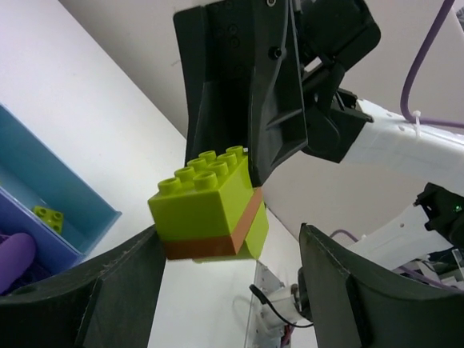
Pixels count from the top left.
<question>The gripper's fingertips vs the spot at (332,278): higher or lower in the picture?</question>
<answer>higher</answer>
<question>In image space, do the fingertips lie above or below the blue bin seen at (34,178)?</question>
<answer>below</answer>
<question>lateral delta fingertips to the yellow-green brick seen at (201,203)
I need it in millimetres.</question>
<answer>left by 10 mm</answer>
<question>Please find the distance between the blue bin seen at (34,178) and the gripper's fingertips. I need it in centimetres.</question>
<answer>31.6 cm</answer>
